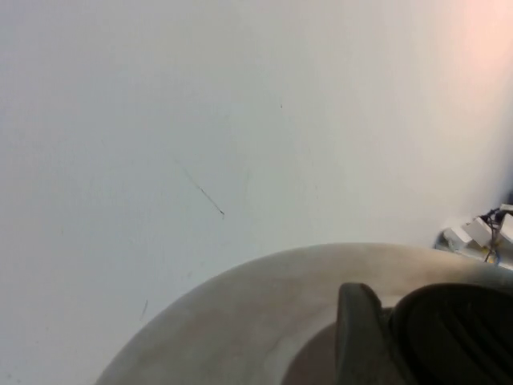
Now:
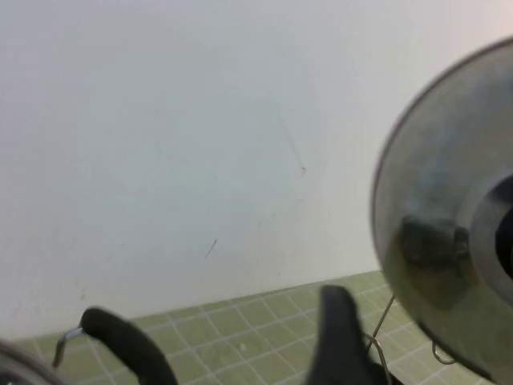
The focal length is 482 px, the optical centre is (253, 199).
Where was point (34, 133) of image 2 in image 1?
out of view
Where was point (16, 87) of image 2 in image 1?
out of view
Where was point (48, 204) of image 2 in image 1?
out of view
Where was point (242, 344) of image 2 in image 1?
out of view
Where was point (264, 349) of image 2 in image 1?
out of view
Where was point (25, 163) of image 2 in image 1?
out of view
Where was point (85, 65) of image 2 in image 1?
out of view
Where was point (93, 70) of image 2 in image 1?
out of view
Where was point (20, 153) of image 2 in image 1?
out of view
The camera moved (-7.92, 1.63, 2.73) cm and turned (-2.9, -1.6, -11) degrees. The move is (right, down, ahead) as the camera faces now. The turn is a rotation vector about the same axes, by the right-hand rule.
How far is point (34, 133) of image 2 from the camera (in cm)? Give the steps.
In image 1: out of view, so can't triangulate
Estimated depth ≈ 40.0 cm
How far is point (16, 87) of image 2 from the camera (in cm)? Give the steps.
In image 1: out of view, so can't triangulate
Estimated depth ≈ 37.3 cm
